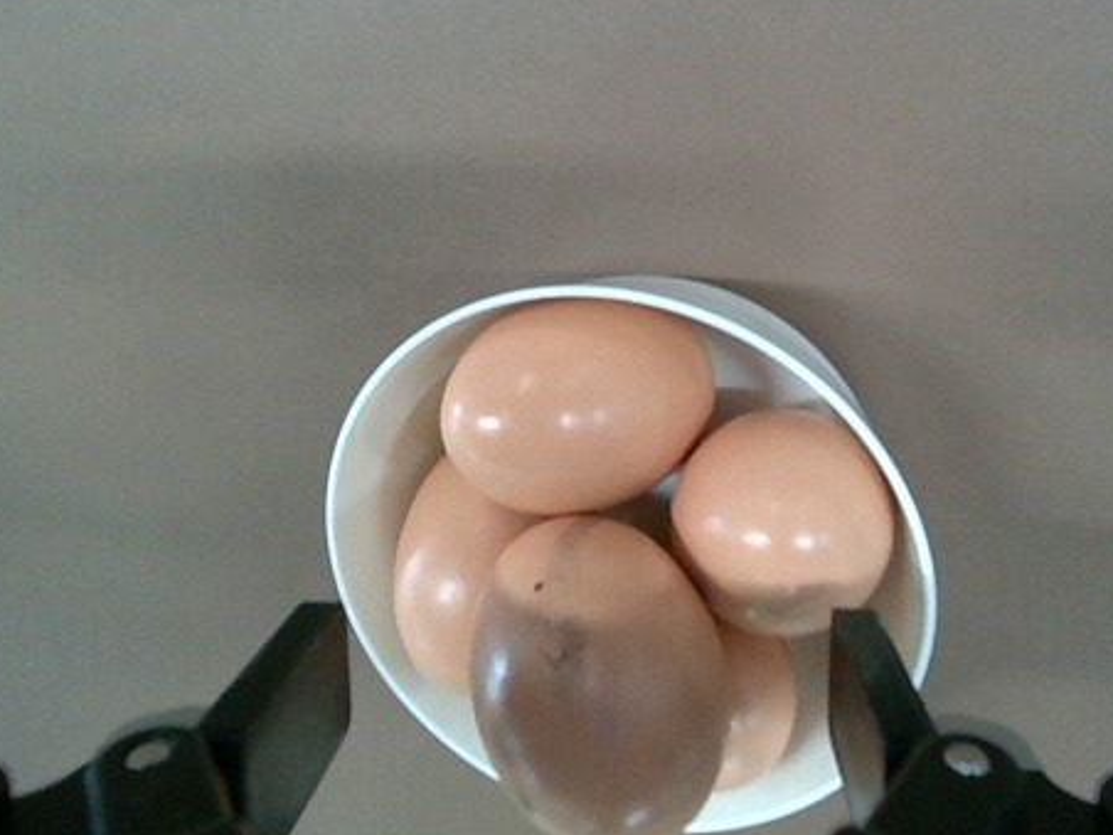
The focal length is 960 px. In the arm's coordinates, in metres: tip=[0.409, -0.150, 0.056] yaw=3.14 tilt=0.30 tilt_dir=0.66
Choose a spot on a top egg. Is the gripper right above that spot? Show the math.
Top egg: pixel (599, 685)
Spot straight below the gripper: (595, 639)
Gap right in the image: about 0.005 m
Gap up in the image: about 0.002 m
Image right, in the arm's axes = (cos(yaw), sin(yaw)) = (cos(3.14), sin(3.14)) = (-1.000, 0.002)
Image up, in the arm's axes = (-sin(yaw), cos(yaw)) = (-0.002, -1.000)
Move = gap right * image right + gap up * image up = 0.005 * (-1.000, 0.002) + 0.002 * (-0.002, -1.000) = (-0.005, -0.002) m
New position = tip + move = (0.409, -0.150) + (-0.005, -0.002) = (0.404, -0.152) m
Distance to move = sqrt((-0.005)^2 + (-0.002)^2) = 0.005 m
Lined up (within 0.02 m)? 0.005 < 0.02, so yes
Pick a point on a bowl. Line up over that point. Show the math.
Bowl: pixel (370, 439)
Spot straight below the gripper: (595, 639)
Gap right in the image: about -0.055 m
Gap up in the image: about 0.020 m
Image right, in the arm's axes = (cos(yaw), sin(yaw)) = (cos(3.14), sin(3.14)) = (-1.000, 0.002)
Image up, in the arm's axes = (-sin(yaw), cos(yaw)) = (-0.002, -1.000)
Move = gap right * image right + gap up * image up = -0.055 * (-1.000, 0.002) + 0.020 * (-0.002, -1.000) = (0.055, -0.020) m
New position = tip + move = (0.409, -0.150) + (0.055, -0.020) = (0.464, -0.170) m
Distance to move = sqrt(0.055^2 + (-0.020)^2) = 0.059 m
Lined up already (within 0.02 m)? 0.059 >= 0.02, so no
